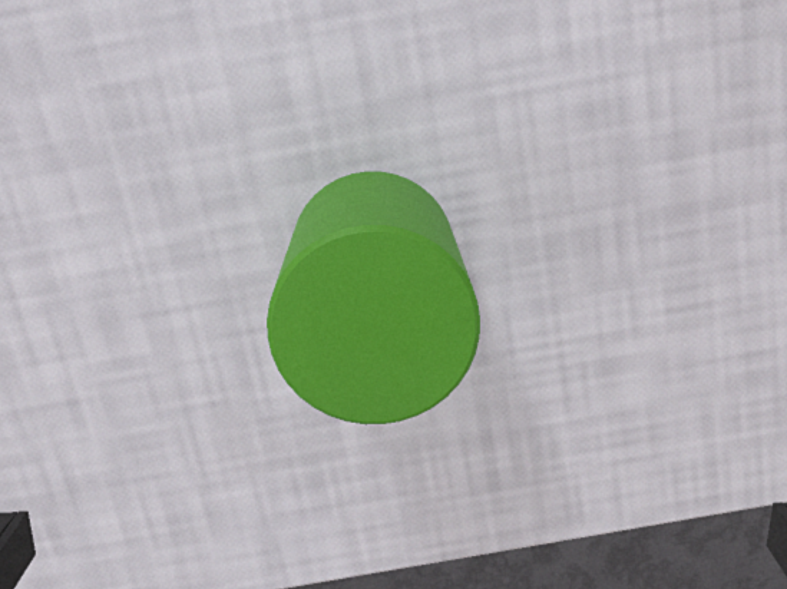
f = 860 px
planar end effector move to the cylinder (cm; use signs: + is right and down) ... [-0.5, -2.1]
hand lateral shift for the surface at (595, 245) (cm; use signs: + is right) ... 4.9
forward gap from the jaw tips along the tool axis to the surface at (595, 245) (cm) ... 9.5
the surface at (674, 288) left-right relation to gripper ... right
forward gap from the jaw tips along the tool axis to the cylinder (cm) ... 3.8
distance, fingertips to the surface at (49, 447) (cm) ... 13.3
